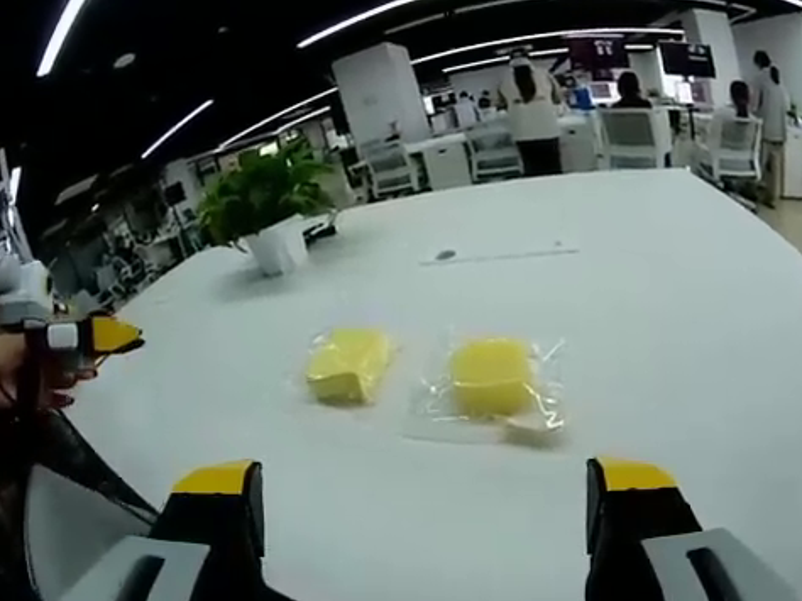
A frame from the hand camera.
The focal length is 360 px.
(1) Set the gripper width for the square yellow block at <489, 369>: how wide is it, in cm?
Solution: Approx. 7.4 cm
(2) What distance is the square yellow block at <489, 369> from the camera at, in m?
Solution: Approx. 0.324 m
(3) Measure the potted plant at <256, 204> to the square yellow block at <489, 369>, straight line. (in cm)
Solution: Approx. 64.8 cm
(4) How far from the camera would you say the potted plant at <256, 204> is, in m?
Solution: Approx. 0.712 m
